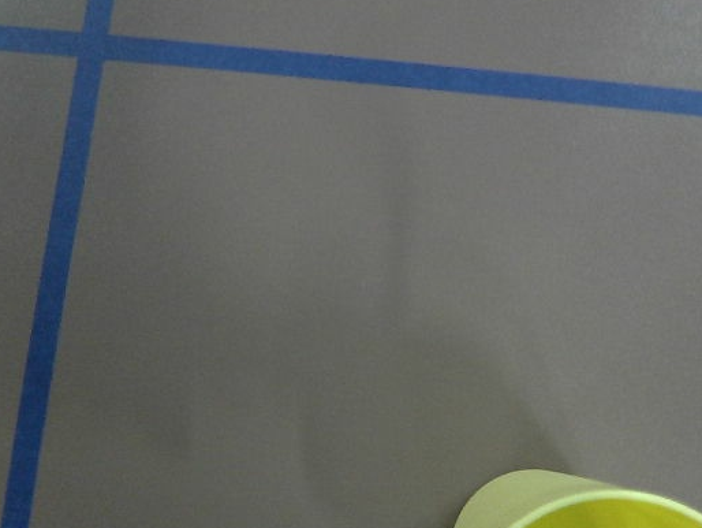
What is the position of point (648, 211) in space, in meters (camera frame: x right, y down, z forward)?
(0.110, -0.019, 0.231)

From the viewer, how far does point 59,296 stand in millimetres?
234

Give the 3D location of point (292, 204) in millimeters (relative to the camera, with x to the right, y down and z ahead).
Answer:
(-21, -22, 236)

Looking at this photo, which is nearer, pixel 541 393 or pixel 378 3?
pixel 541 393

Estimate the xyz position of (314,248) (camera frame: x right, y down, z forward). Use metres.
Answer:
(-0.013, -0.006, 0.233)

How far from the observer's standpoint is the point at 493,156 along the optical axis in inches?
9.28

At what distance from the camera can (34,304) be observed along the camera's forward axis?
0.769 feet

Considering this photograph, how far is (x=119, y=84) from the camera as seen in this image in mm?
245

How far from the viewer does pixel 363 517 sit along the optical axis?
22.0 centimetres

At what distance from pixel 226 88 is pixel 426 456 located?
6.07 inches

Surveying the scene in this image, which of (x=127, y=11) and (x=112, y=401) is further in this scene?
(x=127, y=11)

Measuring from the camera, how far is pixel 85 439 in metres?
0.227

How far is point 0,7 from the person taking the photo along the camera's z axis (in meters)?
0.250

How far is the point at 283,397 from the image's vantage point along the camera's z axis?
0.226 metres

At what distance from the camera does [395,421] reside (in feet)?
0.735

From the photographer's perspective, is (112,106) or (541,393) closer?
(541,393)

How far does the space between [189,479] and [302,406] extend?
47mm

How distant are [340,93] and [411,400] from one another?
0.116 meters

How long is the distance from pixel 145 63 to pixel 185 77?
0.053 ft

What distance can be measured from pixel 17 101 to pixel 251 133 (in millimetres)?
89

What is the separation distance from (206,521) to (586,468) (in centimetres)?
13.4
